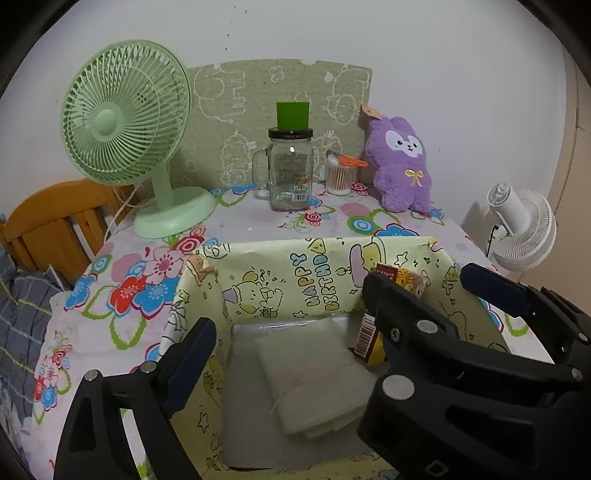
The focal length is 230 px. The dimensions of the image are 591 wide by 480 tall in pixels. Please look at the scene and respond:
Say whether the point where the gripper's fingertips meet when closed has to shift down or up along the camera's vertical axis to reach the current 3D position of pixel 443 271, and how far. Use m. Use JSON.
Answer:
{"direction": "up", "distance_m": 0.025}

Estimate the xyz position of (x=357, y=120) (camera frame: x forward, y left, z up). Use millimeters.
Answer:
(417, -128, 298)

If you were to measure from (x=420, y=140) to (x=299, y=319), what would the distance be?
45.0 cm

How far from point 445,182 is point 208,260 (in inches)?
26.02

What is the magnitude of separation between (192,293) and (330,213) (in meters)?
0.298

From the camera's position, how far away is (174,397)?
0.062 metres

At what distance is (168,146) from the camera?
23.9 cm

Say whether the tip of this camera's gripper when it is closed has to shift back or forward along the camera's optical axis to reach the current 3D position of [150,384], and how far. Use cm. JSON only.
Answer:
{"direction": "back", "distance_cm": 7.3}

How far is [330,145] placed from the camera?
0.450 metres

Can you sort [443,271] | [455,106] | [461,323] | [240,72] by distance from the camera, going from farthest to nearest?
[455,106], [240,72], [443,271], [461,323]

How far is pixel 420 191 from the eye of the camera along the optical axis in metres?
0.378

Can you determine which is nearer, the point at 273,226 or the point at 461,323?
the point at 461,323

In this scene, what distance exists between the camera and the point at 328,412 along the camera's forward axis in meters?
0.124

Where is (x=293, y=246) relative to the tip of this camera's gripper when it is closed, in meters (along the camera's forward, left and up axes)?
(0.025, 0.003, 0.043)

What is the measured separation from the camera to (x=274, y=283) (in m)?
0.169

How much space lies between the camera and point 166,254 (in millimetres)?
292

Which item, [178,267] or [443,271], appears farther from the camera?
[178,267]

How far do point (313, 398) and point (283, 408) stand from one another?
0.070 feet

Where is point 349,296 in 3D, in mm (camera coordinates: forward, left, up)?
(186, -43, -32)

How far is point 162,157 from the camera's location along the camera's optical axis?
24.6 cm

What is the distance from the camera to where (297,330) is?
18.0 centimetres

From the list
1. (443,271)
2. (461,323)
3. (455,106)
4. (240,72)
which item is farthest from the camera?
(455,106)

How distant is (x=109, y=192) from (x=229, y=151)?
0.305m

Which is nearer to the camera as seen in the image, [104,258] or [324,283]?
[324,283]

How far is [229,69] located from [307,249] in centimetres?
41.7

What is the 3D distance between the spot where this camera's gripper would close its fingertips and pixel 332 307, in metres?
0.069

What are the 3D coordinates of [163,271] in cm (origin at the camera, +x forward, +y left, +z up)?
(26.5, 18.0, -1.8)
